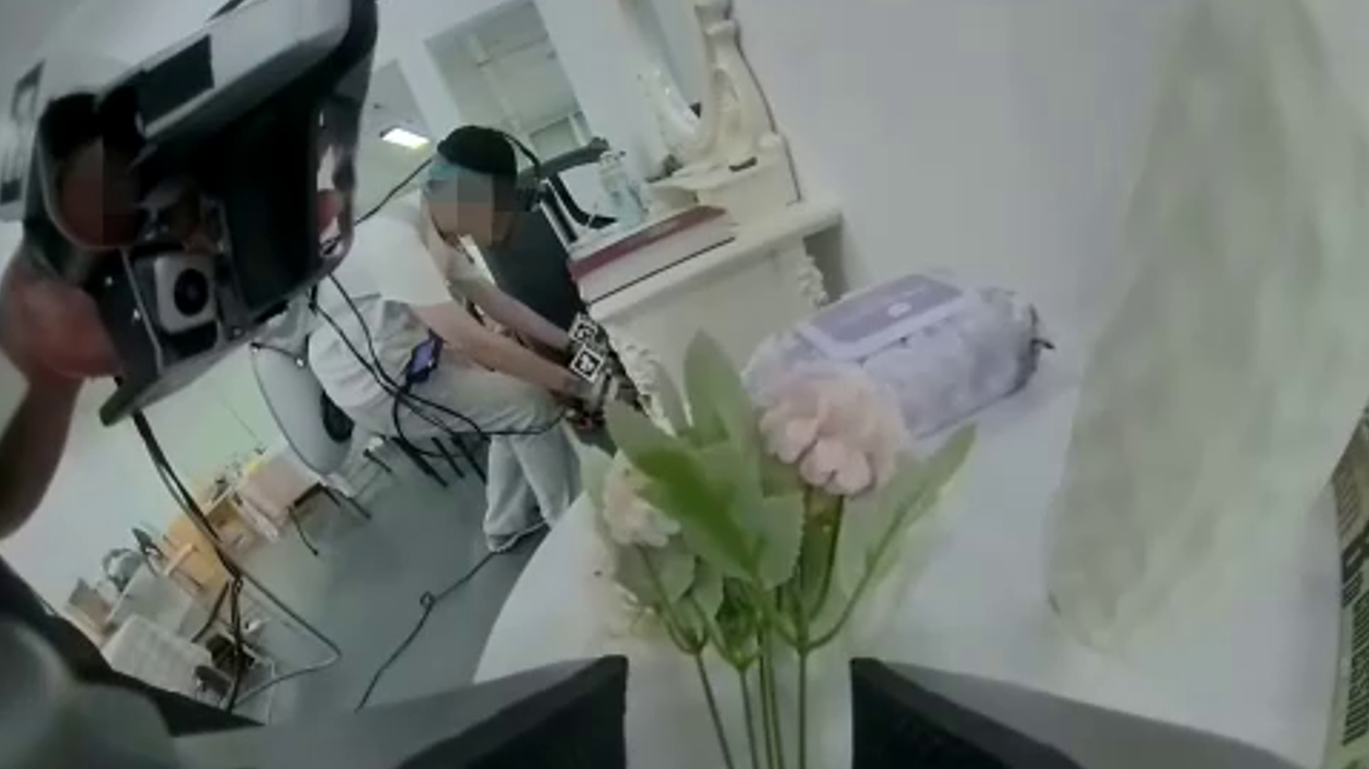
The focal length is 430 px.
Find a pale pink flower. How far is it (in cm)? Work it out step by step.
Location: (833, 424)
Edges: (779, 381), (889, 471)
Apparent span = sqrt((889 - 779)^2 + (471 - 381)^2) = 142 px
Actual span ≈ 3.9 cm
Depth = focal length * actual span / apparent span = 430 * 3.9 / 142 = 11.8 cm
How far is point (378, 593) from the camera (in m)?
1.723
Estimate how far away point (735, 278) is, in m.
0.715
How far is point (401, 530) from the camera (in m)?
2.066
